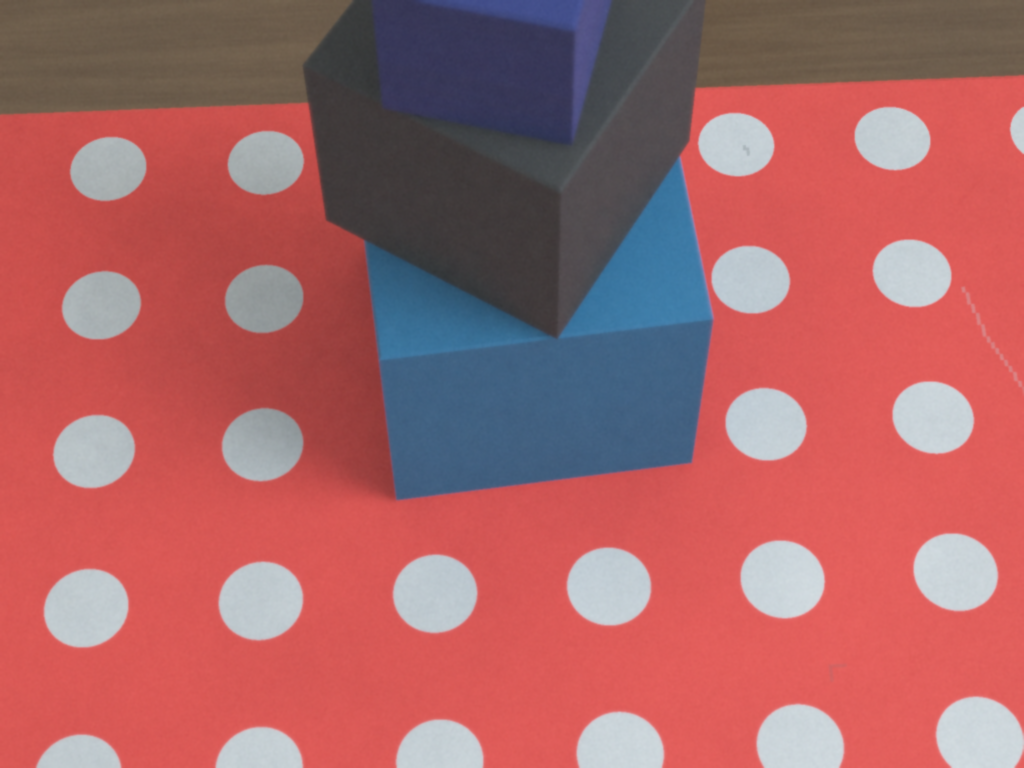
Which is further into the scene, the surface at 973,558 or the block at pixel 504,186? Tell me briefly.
Looks like the surface at 973,558.
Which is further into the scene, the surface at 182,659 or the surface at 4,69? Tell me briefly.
Looks like the surface at 4,69.
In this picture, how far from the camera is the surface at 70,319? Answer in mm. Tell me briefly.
Roughly 430 millimeters.
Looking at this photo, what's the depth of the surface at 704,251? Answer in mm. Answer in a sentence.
The camera is 436 millimeters from the surface at 704,251.
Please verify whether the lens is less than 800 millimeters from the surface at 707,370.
yes
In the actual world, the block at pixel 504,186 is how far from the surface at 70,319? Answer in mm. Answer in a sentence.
It comes to 130 millimeters.
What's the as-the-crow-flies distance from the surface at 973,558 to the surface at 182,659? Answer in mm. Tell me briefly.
roughly 144 millimeters
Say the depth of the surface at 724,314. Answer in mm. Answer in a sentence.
The camera is 430 millimeters from the surface at 724,314.
